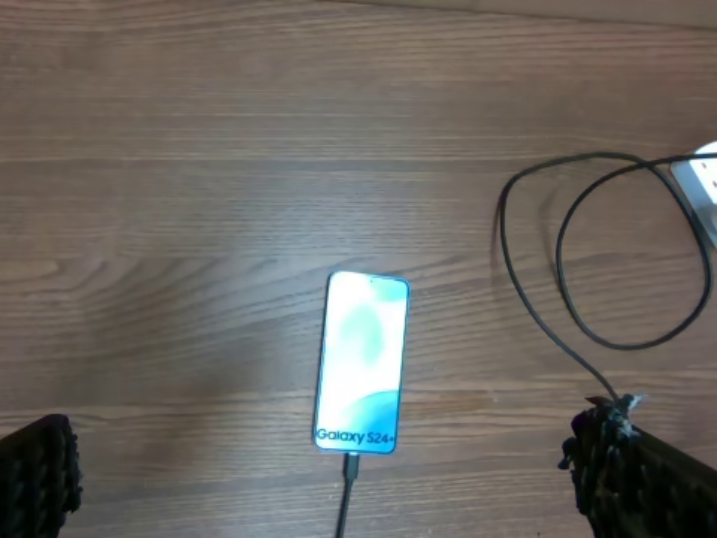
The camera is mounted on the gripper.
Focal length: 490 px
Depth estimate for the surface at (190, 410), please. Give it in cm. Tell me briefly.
40.6 centimeters or so.
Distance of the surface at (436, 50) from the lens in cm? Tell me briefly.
Close to 50.5 centimeters.
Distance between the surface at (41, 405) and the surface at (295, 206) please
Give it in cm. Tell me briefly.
Around 27.5 centimeters.
